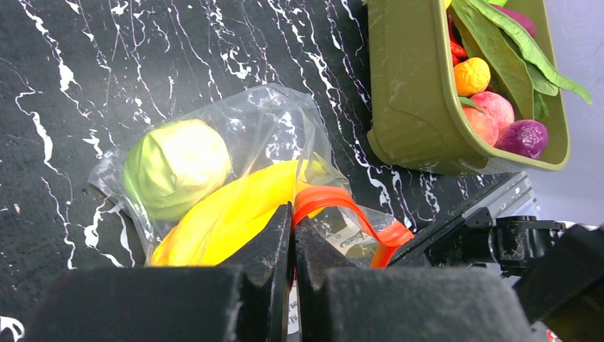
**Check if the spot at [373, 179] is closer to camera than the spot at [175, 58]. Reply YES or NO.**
NO

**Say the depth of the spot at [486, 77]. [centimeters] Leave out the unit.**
46

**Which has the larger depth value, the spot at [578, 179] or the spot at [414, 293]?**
spot at [578, 179]

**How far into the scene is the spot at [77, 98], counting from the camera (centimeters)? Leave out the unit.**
31

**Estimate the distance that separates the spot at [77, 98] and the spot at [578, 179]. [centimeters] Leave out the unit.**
85

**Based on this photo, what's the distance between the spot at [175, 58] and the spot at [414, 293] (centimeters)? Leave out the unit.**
40

